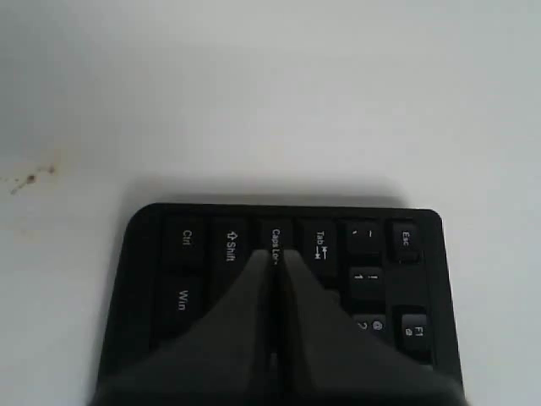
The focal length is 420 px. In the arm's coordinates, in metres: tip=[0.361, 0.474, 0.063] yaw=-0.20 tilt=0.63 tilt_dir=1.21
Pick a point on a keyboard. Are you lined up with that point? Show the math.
Keyboard: pixel (378, 261)
Spot straight below the gripper: (252, 301)
Offset right in the picture ≈ 0.052 m
Offset up in the picture ≈ 0.017 m
Picture right, in the arm's axes = (cos(yaw), sin(yaw)) = (cos(-0.20), sin(-0.20)) = (0.980, -0.199)
Picture up, in the arm's axes = (-sin(yaw), cos(yaw)) = (0.199, 0.980)
Move = offset right × picture right + offset up × picture up = 0.052 × (0.980, -0.199) + 0.017 × (0.199, 0.980) = (0.054, 0.006) m
New position = tip + move = (0.361, 0.474) + (0.054, 0.006) = (0.415, 0.480) m
Distance to move = √(0.054² + 0.006²) = 0.054 m
Lined up (within 0.02 m)? 0.054 ≥ 0.02, so no
